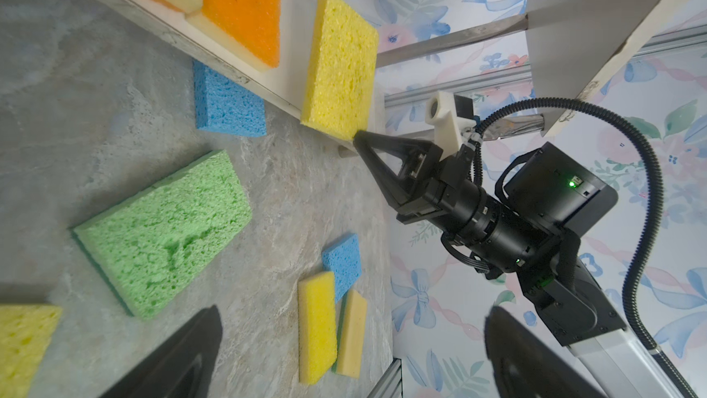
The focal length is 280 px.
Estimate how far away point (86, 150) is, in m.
0.18
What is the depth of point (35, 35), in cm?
16.1
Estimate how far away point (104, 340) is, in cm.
17.5
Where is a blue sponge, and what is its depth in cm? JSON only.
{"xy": [228, 110], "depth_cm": 26.7}
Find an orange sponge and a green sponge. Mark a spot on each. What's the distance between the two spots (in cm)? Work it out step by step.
Orange sponge: pixel (236, 17), depth ~ 19.3 cm
Green sponge: pixel (154, 240), depth ~ 19.0 cm
Gap in the image plane ~ 15.5 cm
Depth gap = 19.3 - 19.0 = 0.3 cm
Total distance = sqrt(gap in the image plane**2 + depth gap**2) = sqrt(15.5**2 + 0.3**2) = 15.5 cm
